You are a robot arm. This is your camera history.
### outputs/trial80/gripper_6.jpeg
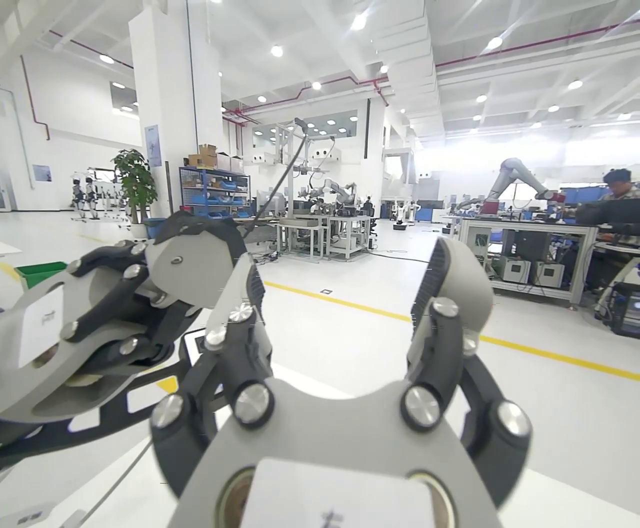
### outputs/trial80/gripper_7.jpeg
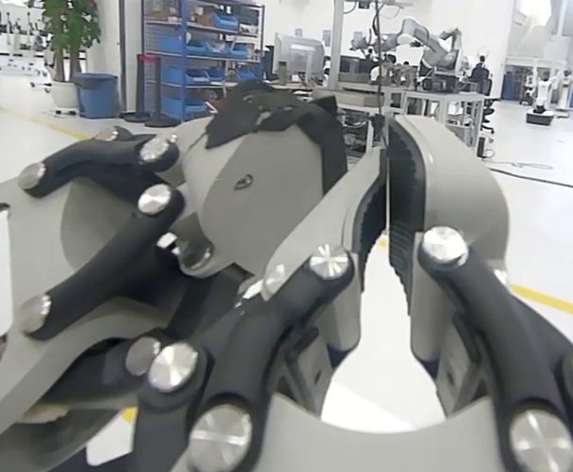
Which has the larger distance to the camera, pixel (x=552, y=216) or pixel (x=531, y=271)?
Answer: Pixel (x=552, y=216).
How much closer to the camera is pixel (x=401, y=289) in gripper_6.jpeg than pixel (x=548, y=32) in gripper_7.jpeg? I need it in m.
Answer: 2.51 metres.
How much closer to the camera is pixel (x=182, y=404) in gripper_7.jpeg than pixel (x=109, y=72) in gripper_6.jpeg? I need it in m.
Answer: 5.04 metres.
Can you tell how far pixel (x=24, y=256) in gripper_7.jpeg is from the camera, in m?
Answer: 0.13 metres.
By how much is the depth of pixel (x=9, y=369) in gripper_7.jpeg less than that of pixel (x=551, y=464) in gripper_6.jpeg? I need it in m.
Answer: 0.85 metres.
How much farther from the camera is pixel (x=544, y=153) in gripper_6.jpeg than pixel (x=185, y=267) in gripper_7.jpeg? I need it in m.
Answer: 5.53 metres.
